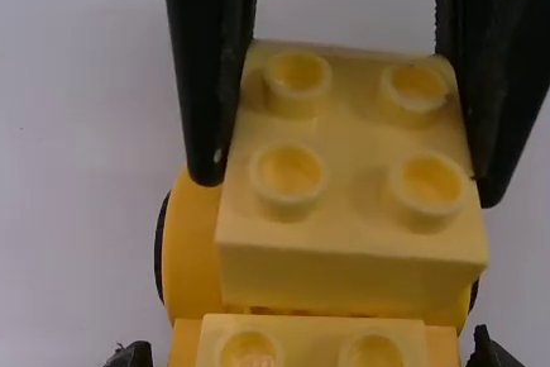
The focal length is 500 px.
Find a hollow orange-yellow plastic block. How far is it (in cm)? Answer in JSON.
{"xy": [348, 214], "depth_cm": 6.1}
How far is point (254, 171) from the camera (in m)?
0.060
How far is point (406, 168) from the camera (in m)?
0.062
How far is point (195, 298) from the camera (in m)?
0.082
